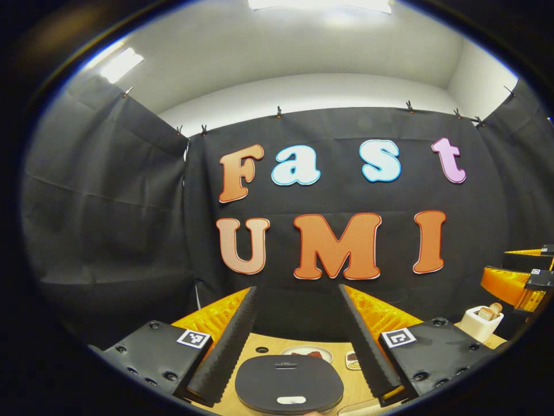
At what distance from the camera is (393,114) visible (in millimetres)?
738

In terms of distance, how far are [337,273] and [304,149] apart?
0.673 metres

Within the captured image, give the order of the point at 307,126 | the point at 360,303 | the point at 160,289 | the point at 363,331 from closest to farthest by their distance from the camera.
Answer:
1. the point at 363,331
2. the point at 360,303
3. the point at 160,289
4. the point at 307,126

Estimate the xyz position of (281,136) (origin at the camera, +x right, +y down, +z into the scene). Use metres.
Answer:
(0.017, -0.449, 0.956)

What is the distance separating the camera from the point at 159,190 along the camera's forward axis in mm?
881

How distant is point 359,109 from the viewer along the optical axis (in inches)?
32.47

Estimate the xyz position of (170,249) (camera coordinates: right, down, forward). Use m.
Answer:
(-0.600, 0.258, 0.885)

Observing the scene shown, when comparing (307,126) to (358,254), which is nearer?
(358,254)

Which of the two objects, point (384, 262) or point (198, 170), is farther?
point (198, 170)

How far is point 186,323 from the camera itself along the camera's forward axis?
0.260 feet

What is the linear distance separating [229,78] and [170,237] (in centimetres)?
186.8

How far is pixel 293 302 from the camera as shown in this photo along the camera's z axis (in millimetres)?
727

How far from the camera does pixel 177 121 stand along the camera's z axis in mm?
1511

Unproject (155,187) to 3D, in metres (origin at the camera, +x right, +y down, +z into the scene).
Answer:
(-0.670, -0.128, 0.851)

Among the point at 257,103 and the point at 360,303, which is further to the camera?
the point at 257,103

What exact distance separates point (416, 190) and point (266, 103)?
1345 millimetres

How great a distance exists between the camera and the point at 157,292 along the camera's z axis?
27.47 inches

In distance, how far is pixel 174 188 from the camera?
1.010m

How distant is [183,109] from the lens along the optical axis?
1531 mm

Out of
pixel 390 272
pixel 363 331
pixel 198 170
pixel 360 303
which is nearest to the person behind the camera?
pixel 363 331

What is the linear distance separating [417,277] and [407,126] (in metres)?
0.834

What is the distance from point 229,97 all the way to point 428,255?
1962mm

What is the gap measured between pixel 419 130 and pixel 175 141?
145.4 centimetres
